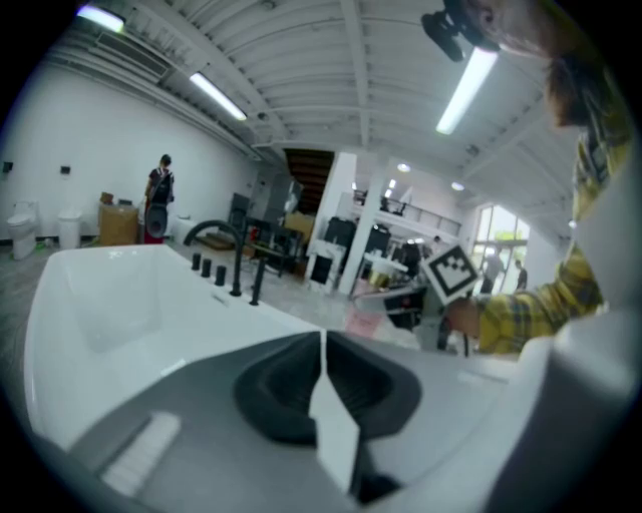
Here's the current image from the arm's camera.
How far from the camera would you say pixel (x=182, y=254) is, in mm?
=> approx. 2018mm
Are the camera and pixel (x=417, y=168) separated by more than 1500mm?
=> yep
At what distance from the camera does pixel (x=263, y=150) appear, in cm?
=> approx. 324.6cm
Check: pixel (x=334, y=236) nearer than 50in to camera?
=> nope
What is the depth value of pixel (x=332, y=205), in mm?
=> approx. 3262mm
